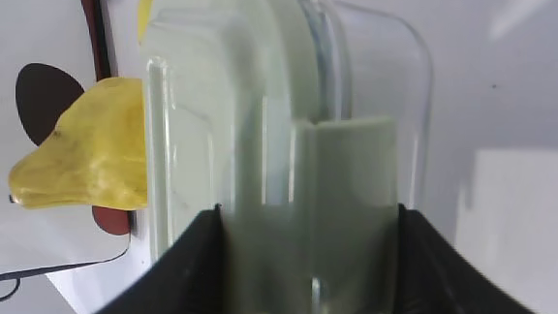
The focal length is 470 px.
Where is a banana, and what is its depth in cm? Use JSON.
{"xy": [91, 161], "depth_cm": 23.9}
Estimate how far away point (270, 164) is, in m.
0.094
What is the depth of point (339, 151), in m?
0.091
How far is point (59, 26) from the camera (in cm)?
31.5
